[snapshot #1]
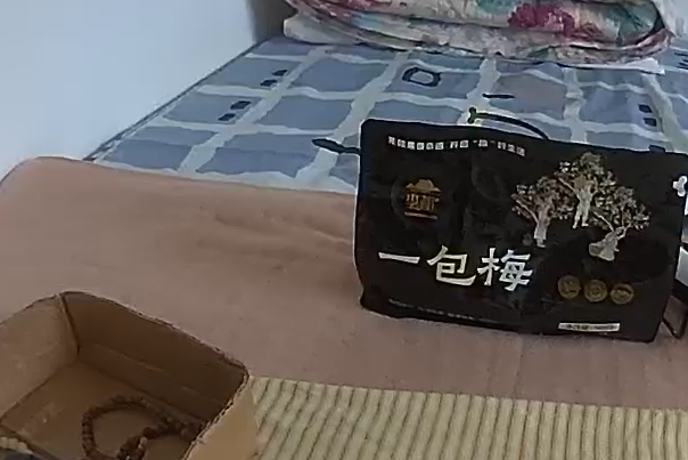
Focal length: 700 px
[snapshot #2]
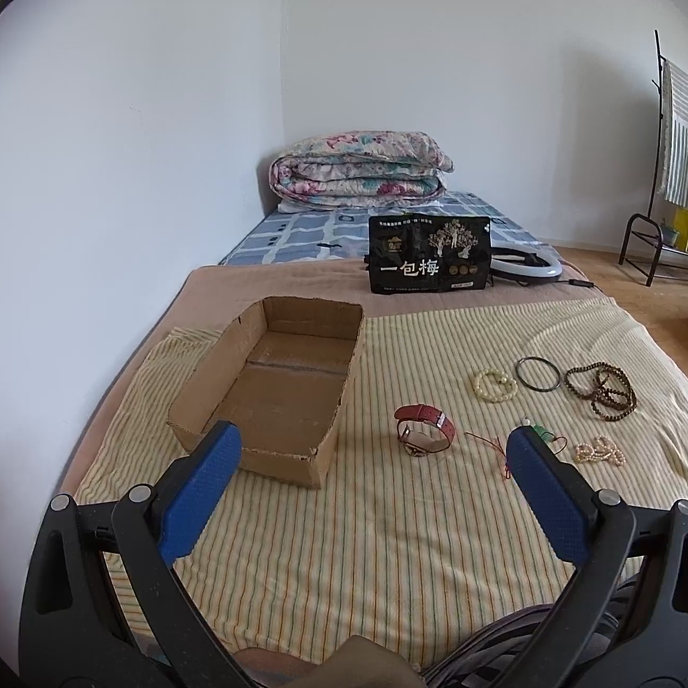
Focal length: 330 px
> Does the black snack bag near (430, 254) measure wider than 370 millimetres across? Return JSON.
{"value": false}
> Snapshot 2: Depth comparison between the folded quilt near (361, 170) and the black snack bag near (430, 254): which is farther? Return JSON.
{"value": "folded quilt"}
